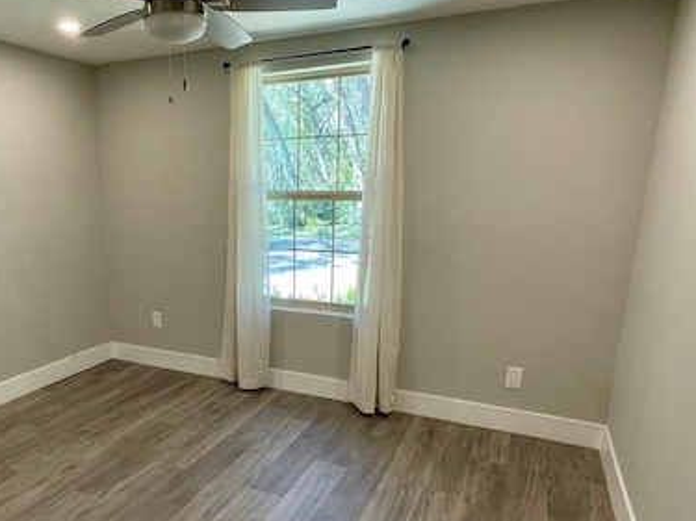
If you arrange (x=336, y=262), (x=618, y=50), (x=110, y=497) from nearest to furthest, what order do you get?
(x=110, y=497), (x=618, y=50), (x=336, y=262)

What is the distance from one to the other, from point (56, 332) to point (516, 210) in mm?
3219

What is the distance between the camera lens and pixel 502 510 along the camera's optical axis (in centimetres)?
239

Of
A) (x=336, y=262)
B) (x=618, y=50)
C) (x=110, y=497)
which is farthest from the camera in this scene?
(x=336, y=262)

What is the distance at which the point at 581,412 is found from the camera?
3.11 metres

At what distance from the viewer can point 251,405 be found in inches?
133

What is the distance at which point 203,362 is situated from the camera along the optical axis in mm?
3878

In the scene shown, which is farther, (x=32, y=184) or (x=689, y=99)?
(x=32, y=184)

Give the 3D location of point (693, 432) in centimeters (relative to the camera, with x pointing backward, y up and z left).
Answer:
(-165, -51, -97)

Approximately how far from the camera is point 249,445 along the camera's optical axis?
9.19 ft

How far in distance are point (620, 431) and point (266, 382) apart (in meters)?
2.14

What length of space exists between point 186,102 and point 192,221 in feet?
2.70

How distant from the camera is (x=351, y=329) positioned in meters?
3.51

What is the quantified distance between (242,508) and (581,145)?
2.49m

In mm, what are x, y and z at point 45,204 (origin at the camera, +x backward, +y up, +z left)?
(-3486, 402, 2165)

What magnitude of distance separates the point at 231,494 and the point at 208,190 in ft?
7.25

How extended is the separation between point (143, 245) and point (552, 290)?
2854 millimetres

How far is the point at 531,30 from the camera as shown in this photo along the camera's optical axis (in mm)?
3057

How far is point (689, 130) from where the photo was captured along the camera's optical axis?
2290mm

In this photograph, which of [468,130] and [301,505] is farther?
[468,130]

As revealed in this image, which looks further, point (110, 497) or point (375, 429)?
point (375, 429)

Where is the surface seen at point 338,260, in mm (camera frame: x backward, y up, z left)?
(-3584, -16, 91)

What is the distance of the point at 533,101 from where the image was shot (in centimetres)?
308
